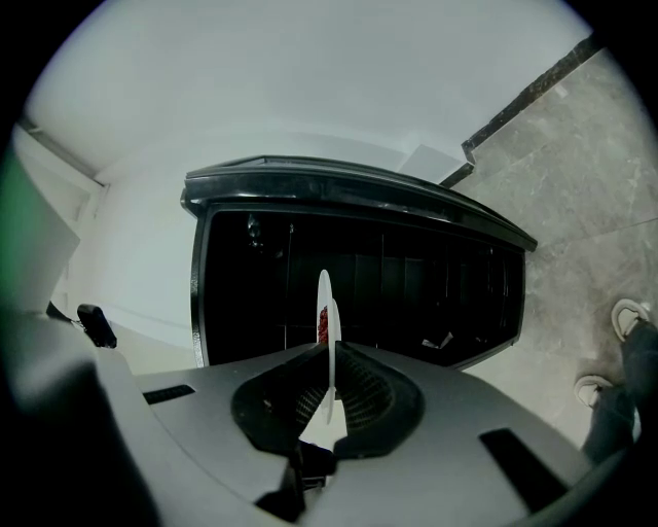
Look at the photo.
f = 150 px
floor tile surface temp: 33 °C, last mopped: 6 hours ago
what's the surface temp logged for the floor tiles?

The floor tiles are logged at 33 °C.

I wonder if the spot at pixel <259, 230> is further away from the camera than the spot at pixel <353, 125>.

no

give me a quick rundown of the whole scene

The gripper's pale fingers are over a large, open black container, with a small patch of red showing by the fingers. White walls are behind it and a grey tiled floor is on the right. Someone in dark trousers and light shoes is standing at the right edge.

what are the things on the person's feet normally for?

Protecting feet while walking

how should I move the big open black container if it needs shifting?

Hold the rim, keep it level

